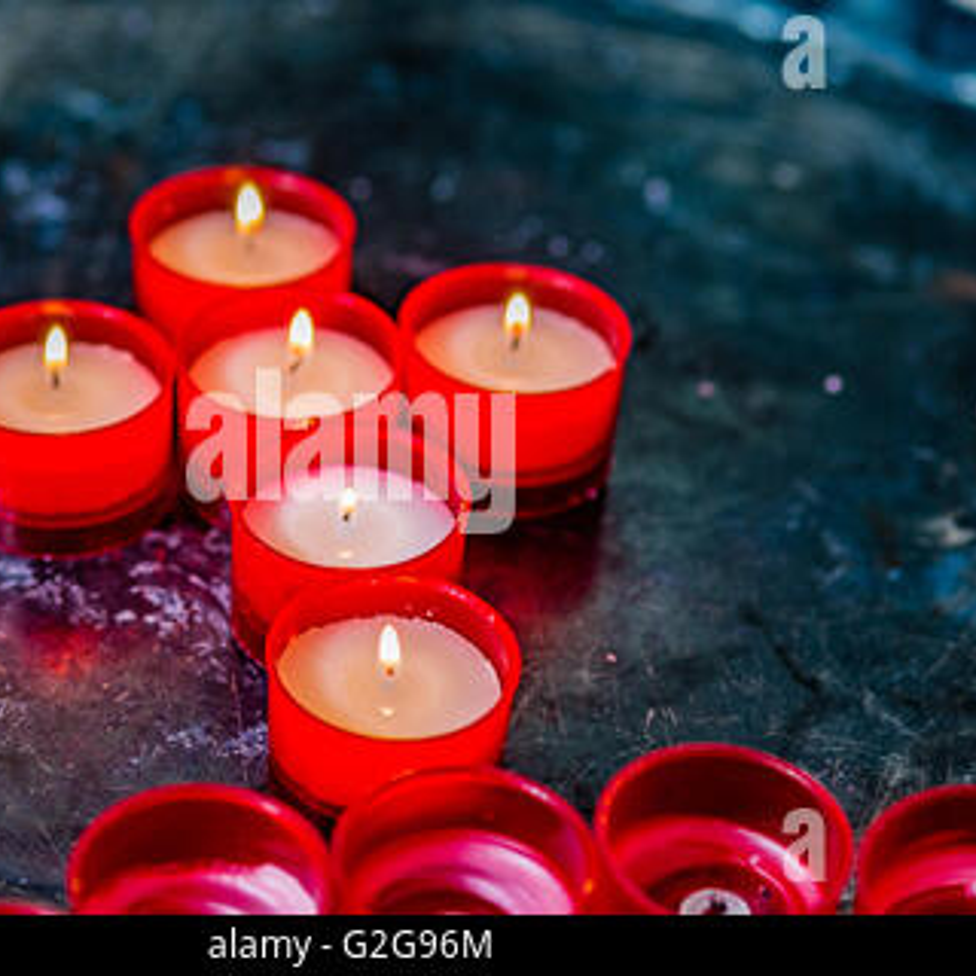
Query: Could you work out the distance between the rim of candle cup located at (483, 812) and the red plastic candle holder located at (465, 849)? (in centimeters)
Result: Best guess: 0.7cm.
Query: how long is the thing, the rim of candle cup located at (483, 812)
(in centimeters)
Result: My estimate is 3.9cm.
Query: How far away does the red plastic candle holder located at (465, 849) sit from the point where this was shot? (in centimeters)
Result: Its depth is about 43.5cm.
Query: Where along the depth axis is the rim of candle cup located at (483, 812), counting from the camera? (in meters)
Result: Roughly 0.434m from the viewpoint.
